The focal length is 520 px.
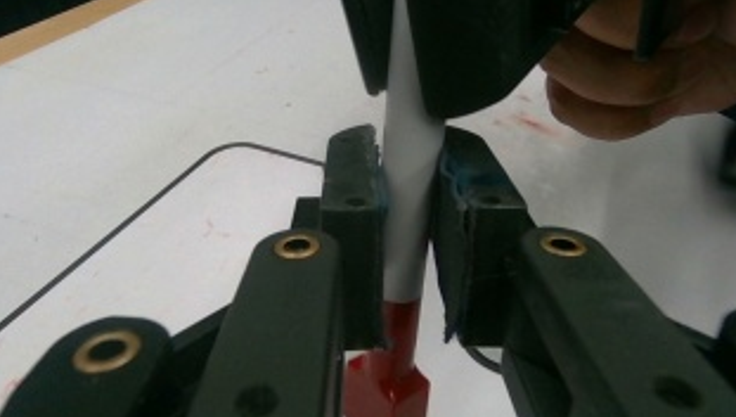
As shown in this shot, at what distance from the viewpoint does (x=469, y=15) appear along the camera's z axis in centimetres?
7.7

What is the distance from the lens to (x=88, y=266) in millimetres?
221

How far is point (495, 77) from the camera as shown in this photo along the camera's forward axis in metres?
0.082

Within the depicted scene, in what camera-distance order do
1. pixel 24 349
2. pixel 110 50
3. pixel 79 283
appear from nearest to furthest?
pixel 24 349 < pixel 79 283 < pixel 110 50

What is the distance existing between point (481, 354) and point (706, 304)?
100 mm

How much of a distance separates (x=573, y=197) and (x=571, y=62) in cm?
12.9

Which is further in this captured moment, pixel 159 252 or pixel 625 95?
pixel 159 252

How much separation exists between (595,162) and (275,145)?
18.0 cm

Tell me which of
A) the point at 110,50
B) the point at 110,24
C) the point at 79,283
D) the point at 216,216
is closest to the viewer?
the point at 79,283

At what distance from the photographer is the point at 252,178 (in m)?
0.267

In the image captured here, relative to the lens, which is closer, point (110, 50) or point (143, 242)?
point (143, 242)

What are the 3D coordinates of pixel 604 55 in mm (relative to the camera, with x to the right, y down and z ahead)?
(65, -42, 140)

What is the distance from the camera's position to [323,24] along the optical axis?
0.437 m

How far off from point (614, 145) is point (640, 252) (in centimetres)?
8.8

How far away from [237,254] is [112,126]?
15.1cm

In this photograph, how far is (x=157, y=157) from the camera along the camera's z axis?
288 mm

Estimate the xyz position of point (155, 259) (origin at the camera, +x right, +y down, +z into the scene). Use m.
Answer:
(-0.092, 0.022, 0.223)

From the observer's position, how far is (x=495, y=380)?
0.583 ft

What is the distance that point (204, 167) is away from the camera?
0.901 feet

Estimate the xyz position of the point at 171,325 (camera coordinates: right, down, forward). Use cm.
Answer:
(-7.4, 4.4, 19.6)

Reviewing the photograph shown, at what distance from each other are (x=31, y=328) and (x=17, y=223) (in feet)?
0.248

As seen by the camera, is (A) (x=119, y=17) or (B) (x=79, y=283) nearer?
(B) (x=79, y=283)

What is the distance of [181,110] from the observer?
0.329m
